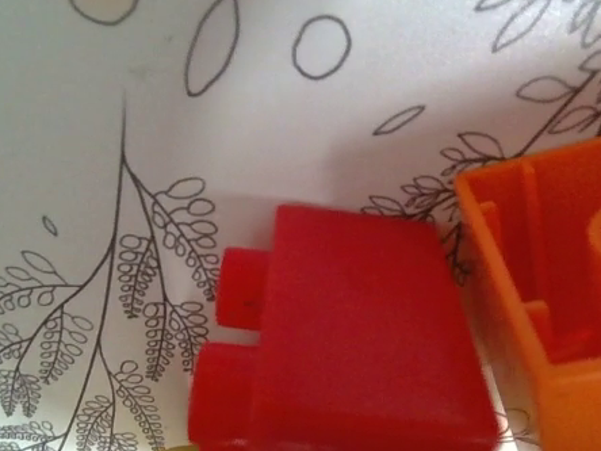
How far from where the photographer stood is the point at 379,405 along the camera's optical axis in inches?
1.60

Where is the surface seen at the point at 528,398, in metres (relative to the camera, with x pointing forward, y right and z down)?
(0.042, 0.018, 0.014)

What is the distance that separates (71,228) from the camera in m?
0.068

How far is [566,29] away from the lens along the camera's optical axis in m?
0.053

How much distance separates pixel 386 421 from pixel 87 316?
0.052 metres

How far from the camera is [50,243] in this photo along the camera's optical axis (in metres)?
0.069

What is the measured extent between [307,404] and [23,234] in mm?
49

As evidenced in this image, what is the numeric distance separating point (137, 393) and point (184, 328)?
0.059 ft

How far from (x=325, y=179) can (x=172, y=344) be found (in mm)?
36

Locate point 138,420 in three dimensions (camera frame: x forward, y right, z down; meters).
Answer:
(0.088, -0.028, 0.034)

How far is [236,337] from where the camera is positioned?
0.076 m

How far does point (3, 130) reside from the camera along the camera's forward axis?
6.1 cm

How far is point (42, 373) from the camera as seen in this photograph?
0.083 meters

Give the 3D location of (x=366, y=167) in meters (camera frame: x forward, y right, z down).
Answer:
(0.061, 0.007, -0.007)

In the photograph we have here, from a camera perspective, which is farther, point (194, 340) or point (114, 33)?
point (194, 340)

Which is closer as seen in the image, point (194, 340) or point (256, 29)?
point (256, 29)

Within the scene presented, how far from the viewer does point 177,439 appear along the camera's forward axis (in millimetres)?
90

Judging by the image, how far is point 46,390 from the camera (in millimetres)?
85

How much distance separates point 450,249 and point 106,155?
43 mm

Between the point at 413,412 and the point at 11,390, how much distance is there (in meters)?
0.075

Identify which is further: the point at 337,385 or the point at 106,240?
the point at 106,240
